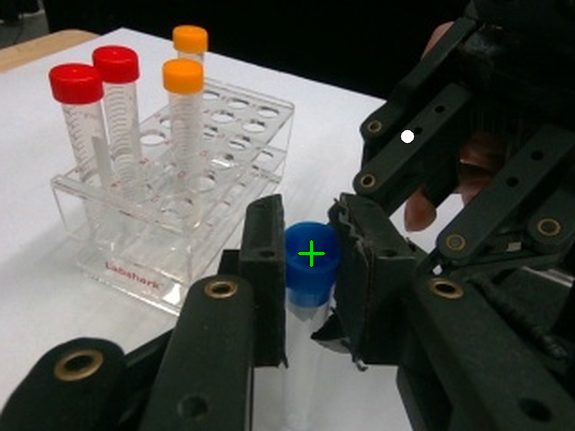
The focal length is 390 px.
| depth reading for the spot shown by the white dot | 14 centimeters |
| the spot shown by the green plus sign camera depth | 10 centimeters |
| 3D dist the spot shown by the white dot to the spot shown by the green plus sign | 6 centimeters |
